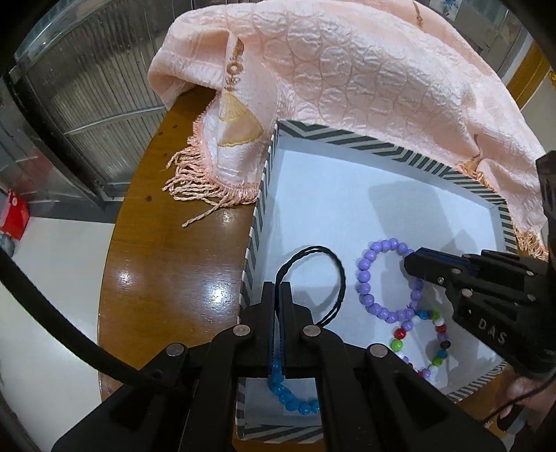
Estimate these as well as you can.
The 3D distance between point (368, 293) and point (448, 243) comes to 12 cm.
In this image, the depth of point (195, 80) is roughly 14 cm.
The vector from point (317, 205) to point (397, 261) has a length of 8 cm.
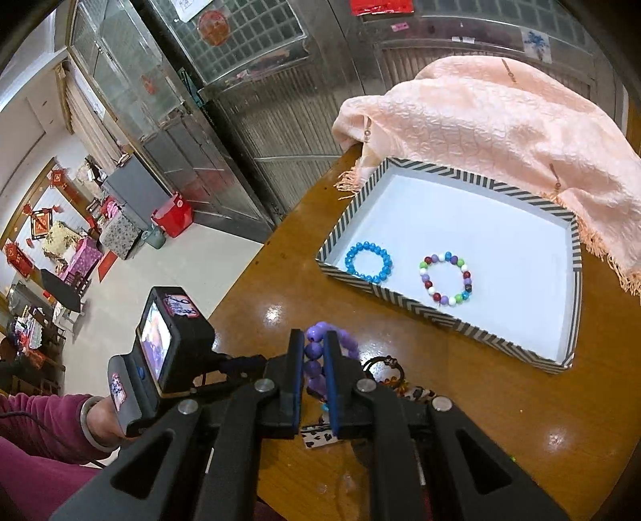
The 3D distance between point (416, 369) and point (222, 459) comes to 23 cm.
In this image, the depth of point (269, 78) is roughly 71 cm.
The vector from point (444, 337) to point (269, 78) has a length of 99 cm.
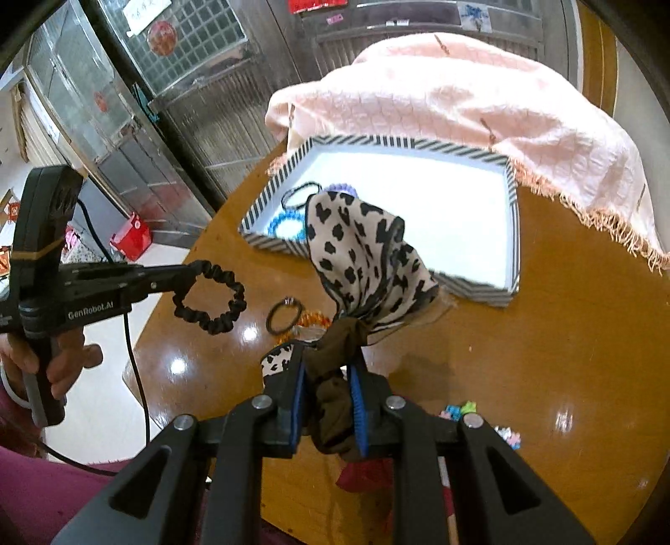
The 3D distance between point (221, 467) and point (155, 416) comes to 31 cm.
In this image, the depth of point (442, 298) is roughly 11 cm.
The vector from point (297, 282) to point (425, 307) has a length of 20 cm.
